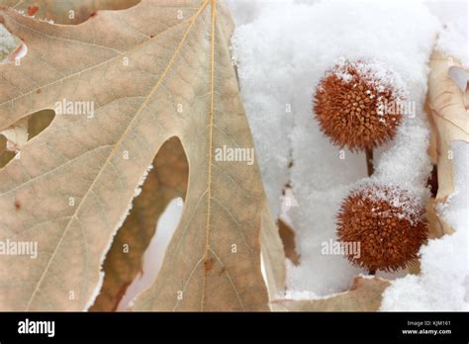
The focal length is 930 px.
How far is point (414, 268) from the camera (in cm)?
27.6
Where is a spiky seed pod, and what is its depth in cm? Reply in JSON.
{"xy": [358, 105], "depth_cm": 26.9}
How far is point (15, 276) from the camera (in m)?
0.26
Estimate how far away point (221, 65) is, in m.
0.28
